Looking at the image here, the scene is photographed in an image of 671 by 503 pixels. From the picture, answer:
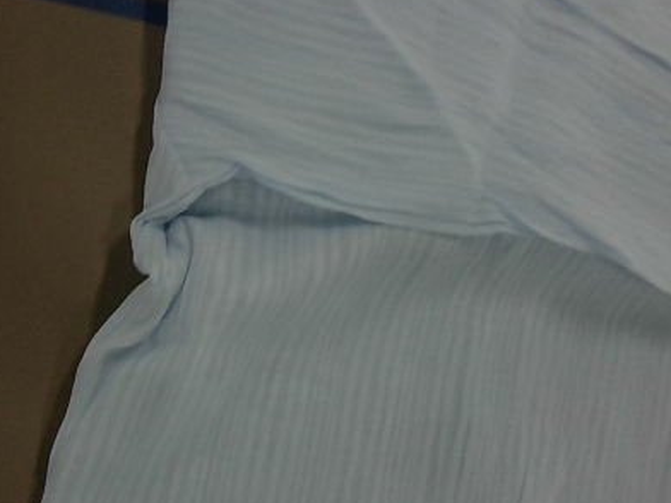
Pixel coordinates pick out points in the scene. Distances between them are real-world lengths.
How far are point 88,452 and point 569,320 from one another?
0.191 m

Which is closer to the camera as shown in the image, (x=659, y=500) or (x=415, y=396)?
(x=415, y=396)

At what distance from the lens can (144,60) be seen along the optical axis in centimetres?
28.3

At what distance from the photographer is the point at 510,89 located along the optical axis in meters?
0.329

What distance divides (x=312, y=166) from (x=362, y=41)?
0.181ft

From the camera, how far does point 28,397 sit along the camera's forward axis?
0.819 ft

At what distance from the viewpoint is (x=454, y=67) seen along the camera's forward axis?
320 millimetres

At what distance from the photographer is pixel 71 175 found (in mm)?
267

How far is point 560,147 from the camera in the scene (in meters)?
0.332

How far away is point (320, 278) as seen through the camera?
0.287 m

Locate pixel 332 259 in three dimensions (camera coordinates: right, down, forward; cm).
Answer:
(-0.1, 0.3, 28.8)

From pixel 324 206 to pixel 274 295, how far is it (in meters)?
0.037

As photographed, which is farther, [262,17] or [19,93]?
[262,17]

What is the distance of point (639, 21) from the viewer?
364 mm

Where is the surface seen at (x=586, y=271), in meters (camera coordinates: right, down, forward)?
(0.099, 0.008, 0.328)

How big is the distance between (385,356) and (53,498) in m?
0.126

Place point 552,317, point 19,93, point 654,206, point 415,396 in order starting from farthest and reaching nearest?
point 654,206, point 552,317, point 415,396, point 19,93

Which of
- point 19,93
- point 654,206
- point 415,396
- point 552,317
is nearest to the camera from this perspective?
point 19,93

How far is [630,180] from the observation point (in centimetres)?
34.4

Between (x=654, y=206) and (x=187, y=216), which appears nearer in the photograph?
(x=187, y=216)

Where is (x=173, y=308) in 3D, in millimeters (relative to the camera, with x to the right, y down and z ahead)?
(-55, 19, 267)

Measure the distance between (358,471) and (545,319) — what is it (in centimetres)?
9.7

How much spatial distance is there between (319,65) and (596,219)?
0.128m
